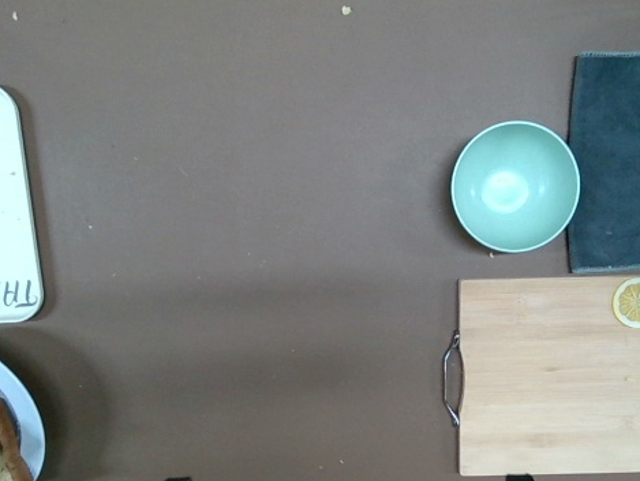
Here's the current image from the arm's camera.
[request] How much is the width of the mint-green bowl seen at (515, 187)? Answer in m.
[reply] 0.131 meters
